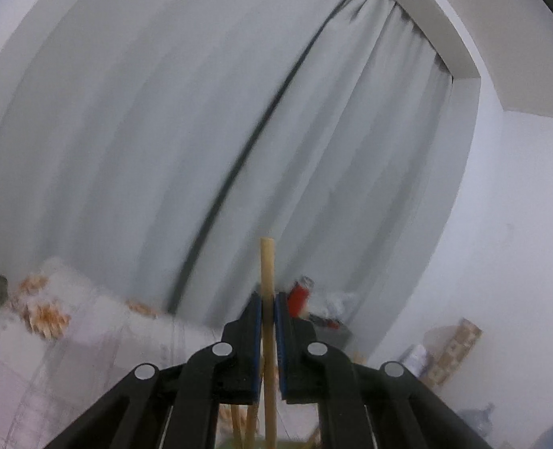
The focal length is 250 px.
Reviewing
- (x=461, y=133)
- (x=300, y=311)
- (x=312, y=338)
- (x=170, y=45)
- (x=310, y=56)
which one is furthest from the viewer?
(x=461, y=133)

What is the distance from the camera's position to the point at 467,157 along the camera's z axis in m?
1.10

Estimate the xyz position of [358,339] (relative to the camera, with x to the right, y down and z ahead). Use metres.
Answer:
(0.464, 0.634, 1.213)

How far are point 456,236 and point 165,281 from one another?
152.4 centimetres

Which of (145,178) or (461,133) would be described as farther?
(461,133)

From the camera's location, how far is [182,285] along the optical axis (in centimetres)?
86.1

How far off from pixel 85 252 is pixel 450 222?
5.517ft

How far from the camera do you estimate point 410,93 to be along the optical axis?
1.18 metres

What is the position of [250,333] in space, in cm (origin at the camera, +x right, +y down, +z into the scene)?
(-1.0, 4.2, 8.9)

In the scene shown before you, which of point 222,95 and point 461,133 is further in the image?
point 461,133

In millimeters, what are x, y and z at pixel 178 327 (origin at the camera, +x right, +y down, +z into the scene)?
(-203, 213, 452)

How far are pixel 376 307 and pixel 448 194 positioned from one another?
761 mm

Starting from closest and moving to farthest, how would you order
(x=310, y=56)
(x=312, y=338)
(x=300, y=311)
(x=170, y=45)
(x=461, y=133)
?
1. (x=312, y=338)
2. (x=170, y=45)
3. (x=310, y=56)
4. (x=300, y=311)
5. (x=461, y=133)

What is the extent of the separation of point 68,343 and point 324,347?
1.238ft

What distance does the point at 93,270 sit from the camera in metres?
0.67

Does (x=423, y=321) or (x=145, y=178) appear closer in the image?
(x=145, y=178)

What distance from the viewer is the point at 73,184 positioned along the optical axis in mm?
600

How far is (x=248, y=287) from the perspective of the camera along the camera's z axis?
0.97m

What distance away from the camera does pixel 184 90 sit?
0.69m

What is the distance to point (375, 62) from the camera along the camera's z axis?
1044 millimetres

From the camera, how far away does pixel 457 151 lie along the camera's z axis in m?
1.17

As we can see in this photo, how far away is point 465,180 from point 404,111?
21.28 inches

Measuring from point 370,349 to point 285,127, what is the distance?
114.8cm
